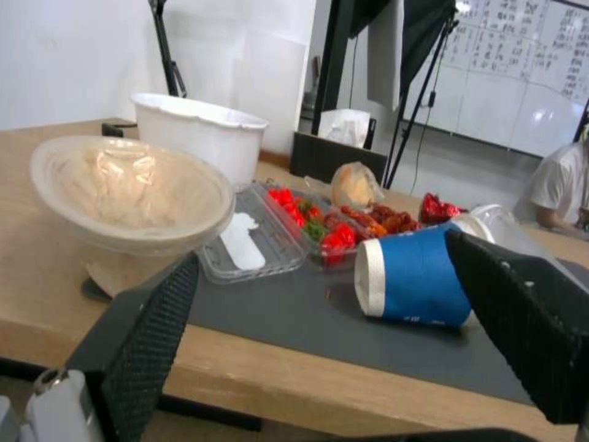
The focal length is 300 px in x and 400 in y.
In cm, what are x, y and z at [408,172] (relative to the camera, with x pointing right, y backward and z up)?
(109.0, -290.6, 38.6)

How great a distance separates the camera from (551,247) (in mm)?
672

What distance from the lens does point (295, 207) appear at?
41.8 cm

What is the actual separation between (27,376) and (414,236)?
4.278 feet

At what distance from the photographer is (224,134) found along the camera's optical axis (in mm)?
428

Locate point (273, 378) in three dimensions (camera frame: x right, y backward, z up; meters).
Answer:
(-0.015, -0.202, -0.077)

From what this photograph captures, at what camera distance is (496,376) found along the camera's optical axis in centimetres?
25.4

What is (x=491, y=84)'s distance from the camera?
241.9 cm

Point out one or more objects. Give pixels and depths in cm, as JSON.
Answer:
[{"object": "blue cup", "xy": [417, 282], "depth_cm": 26.5}]

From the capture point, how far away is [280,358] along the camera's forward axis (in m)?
0.218

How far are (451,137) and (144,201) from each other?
3.042 m

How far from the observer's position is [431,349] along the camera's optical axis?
26.6 centimetres

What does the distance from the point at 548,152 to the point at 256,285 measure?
3185mm

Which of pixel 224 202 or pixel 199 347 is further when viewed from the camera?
pixel 224 202

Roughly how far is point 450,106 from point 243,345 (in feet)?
8.934

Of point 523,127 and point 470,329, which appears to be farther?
point 523,127

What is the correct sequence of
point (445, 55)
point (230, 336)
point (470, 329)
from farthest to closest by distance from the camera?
point (445, 55), point (470, 329), point (230, 336)

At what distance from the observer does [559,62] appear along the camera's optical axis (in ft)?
7.815
